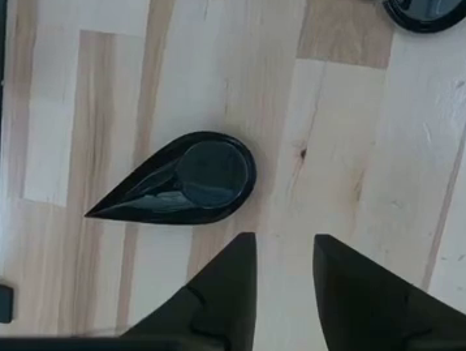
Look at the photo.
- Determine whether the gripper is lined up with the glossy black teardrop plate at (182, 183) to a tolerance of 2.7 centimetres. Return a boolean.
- false
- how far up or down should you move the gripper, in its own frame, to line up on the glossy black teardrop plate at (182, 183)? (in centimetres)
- 2.9 centimetres down
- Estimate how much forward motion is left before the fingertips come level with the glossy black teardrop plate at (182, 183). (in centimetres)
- 12.3 centimetres
